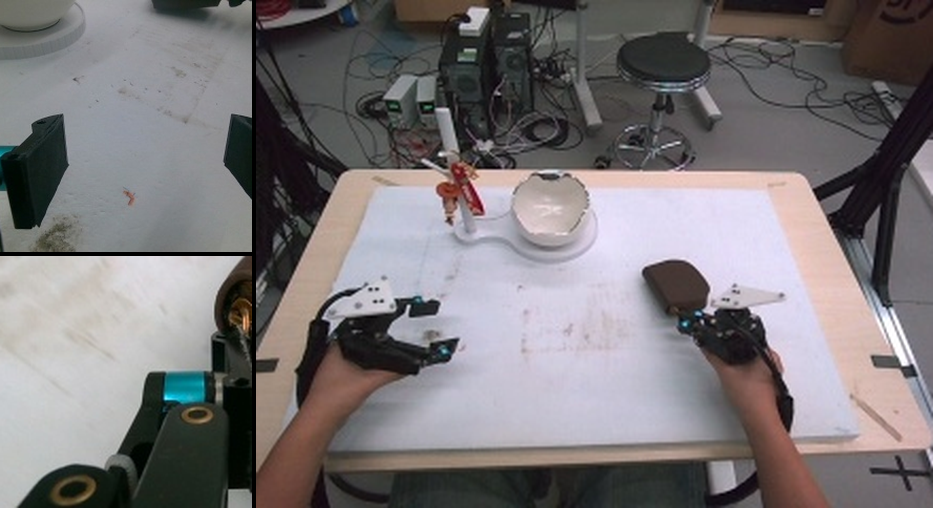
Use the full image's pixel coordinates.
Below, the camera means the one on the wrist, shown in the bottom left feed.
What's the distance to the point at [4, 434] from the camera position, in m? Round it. 0.15 m
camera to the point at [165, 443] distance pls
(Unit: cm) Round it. 7 cm
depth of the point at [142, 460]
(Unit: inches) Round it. 3 in
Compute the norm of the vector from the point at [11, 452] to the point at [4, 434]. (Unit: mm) 8 mm
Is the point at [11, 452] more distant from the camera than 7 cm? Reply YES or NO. YES
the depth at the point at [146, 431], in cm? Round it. 8 cm
